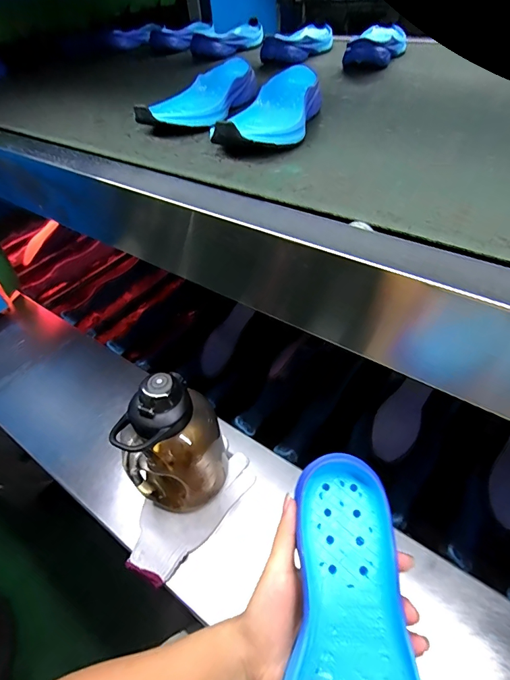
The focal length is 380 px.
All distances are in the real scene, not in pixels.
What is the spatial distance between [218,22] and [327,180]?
1.03m

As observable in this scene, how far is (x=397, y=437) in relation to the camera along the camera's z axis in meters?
0.65

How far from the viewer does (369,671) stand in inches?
10.08

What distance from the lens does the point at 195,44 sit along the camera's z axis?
80.1 cm

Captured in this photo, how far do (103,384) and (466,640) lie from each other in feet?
2.34

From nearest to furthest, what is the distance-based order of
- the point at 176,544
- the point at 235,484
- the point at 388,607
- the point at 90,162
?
the point at 388,607, the point at 90,162, the point at 176,544, the point at 235,484

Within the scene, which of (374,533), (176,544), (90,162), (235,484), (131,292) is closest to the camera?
(374,533)

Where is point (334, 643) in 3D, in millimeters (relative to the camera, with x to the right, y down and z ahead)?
(55, 209, 264)

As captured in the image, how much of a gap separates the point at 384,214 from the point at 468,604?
1.576 feet

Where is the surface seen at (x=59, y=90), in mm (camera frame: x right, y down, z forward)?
(-508, -647, 996)

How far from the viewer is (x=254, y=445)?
64.5 centimetres

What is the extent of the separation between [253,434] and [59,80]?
1002 millimetres

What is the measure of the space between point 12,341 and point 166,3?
953 mm

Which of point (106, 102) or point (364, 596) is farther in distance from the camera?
point (106, 102)

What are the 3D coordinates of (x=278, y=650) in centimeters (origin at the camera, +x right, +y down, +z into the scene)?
(1.6, 21.3, 26.3)

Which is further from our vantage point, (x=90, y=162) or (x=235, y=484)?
(x=235, y=484)

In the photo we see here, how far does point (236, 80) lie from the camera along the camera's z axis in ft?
1.81

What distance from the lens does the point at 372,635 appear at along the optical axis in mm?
264

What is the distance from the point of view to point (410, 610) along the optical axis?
0.26m

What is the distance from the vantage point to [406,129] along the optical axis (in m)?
0.47

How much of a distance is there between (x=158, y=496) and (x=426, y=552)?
36.8 centimetres

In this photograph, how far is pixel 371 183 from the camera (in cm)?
37.3

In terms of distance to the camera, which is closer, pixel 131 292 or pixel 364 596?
pixel 364 596
